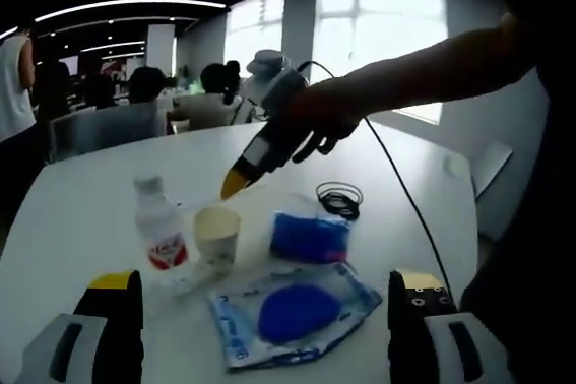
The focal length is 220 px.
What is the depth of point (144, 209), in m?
0.193
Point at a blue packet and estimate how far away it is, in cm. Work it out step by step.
Location: (309, 238)
Opposite edges: (271, 233), (348, 243)
Size in the image = √((348 − 271)² + (243 − 233)²) = 78 px
Physical size ≈ 13.4 cm
Distance = focal length × physical size ÷ size in the image = 220 × 13.4 ÷ 78 = 37.8 cm
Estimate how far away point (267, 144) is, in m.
0.218
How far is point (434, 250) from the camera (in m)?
0.323
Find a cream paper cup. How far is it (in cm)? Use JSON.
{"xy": [216, 232], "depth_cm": 28.4}
